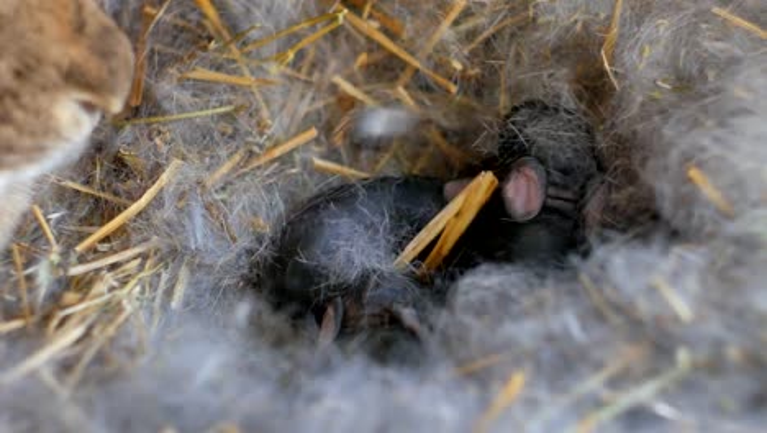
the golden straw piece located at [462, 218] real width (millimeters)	4
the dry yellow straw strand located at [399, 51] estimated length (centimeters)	4
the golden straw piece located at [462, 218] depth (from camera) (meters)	0.34
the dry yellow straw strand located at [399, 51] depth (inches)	15
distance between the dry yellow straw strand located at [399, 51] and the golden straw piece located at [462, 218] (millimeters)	64
